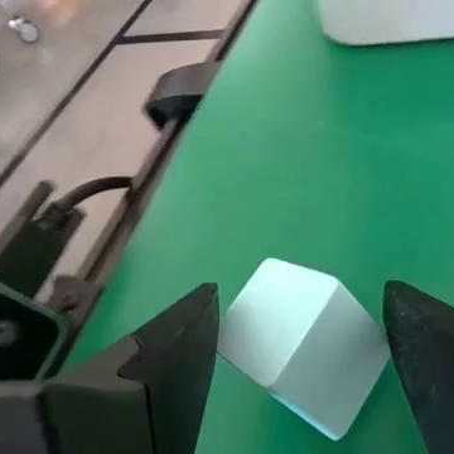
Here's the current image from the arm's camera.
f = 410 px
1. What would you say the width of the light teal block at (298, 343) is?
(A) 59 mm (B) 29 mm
B
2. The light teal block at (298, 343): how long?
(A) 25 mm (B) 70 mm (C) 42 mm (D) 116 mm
C
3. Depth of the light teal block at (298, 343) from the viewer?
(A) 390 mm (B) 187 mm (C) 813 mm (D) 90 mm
D
